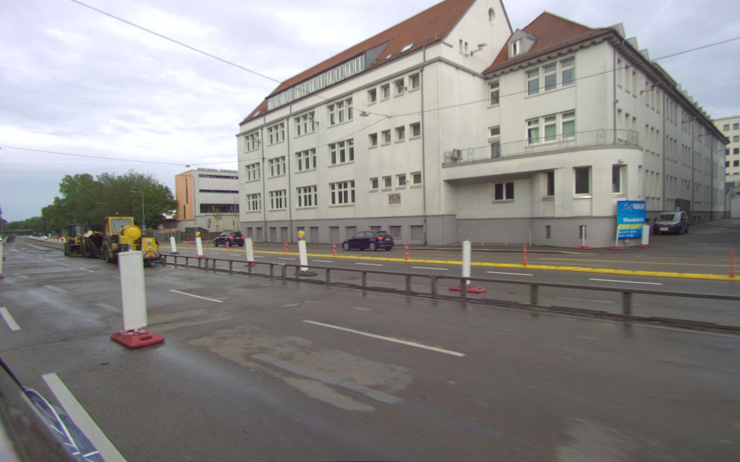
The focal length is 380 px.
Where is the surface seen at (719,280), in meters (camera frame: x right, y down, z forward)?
(8.81, 1.23, 9.54)

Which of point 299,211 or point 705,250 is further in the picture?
point 299,211

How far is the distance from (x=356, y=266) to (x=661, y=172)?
34025 millimetres

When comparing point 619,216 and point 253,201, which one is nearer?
point 619,216

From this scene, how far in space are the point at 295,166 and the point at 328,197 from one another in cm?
678

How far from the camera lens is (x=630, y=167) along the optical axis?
22241mm

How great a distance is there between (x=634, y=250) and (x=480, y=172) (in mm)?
10064

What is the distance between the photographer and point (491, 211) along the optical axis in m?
27.7

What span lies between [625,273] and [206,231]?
73.6 m

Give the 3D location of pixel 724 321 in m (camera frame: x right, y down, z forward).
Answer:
(5.99, 1.48, 6.39)

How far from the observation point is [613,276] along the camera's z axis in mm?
10994

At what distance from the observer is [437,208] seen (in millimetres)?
28736

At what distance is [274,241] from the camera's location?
45.8m

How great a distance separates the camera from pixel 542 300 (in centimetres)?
869

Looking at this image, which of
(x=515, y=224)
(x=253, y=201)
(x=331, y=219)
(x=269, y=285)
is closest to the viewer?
(x=269, y=285)

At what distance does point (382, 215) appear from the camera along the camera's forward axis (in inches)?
1289

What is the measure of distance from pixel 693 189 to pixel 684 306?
50245mm

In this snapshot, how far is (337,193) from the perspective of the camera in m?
37.3

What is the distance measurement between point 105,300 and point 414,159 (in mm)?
24142

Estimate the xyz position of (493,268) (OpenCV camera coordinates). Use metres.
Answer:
(4.56, 1.33, 13.54)

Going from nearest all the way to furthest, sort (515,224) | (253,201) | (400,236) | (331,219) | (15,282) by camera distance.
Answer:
(15,282) → (515,224) → (400,236) → (331,219) → (253,201)

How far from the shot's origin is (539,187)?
24675 mm
